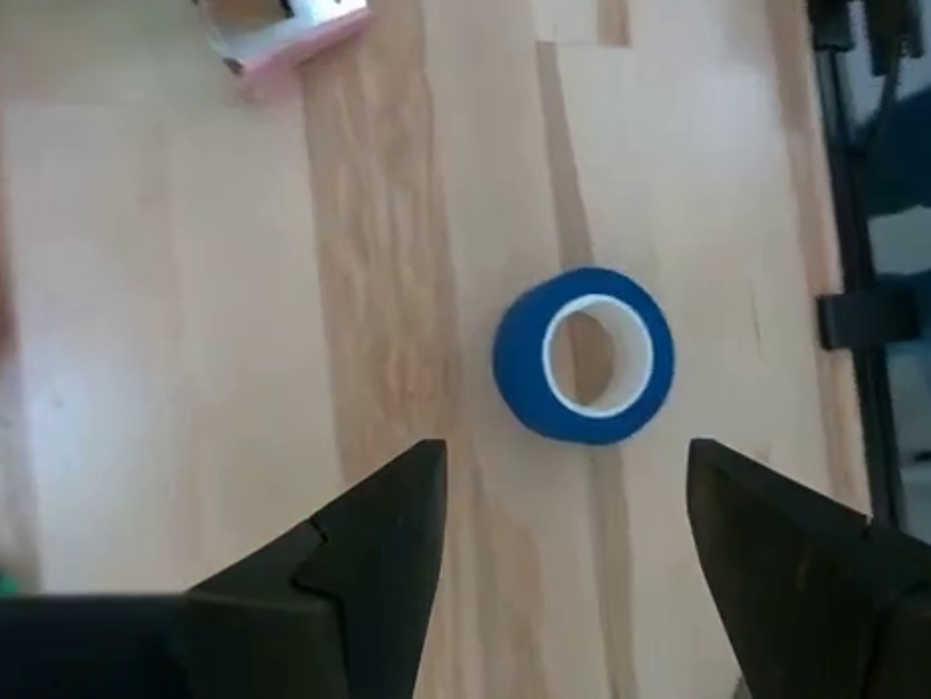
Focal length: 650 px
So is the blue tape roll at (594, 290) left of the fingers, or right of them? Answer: right
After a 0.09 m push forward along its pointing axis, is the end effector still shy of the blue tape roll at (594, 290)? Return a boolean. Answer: true
